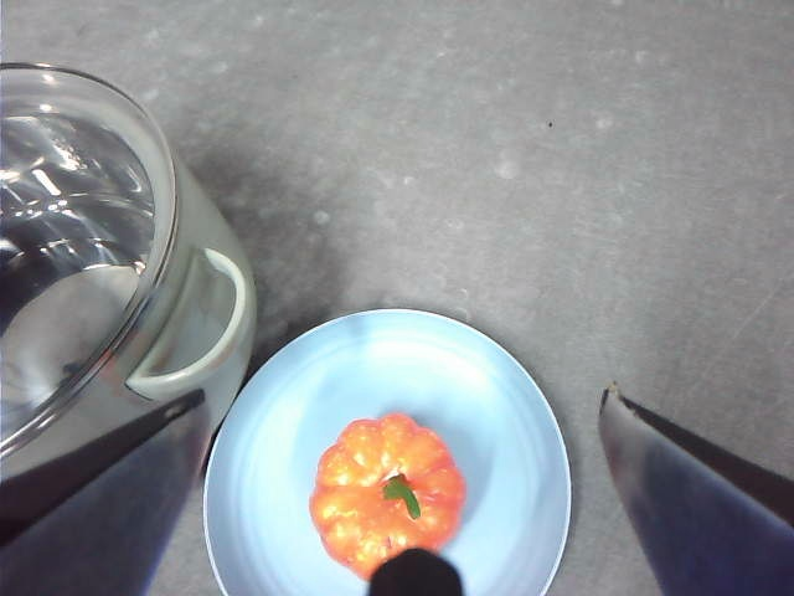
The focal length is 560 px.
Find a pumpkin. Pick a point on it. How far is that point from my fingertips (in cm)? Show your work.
Where the fingertips would meet: at (406, 404), depth ≈ 13.4 cm
Pumpkin: at (386, 486), depth ≈ 27.3 cm
Ahead = object depth - fingertip depth = 27.3 - 13.4 = 13.9 cm
Right of the fingertips ≈ -1.0 cm
Down from the fingertips ≈ 6.7 cm
Straight-line distance = sqrt(ahead^2 + right^2 + down^2) = sqrt(13.9^2 + (-1.0)^2 + 6.7^2) = 15.5 cm
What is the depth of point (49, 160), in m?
0.337
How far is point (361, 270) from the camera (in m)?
0.397
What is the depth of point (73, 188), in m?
0.349
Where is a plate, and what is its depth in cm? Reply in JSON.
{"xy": [496, 397], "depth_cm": 34.2}
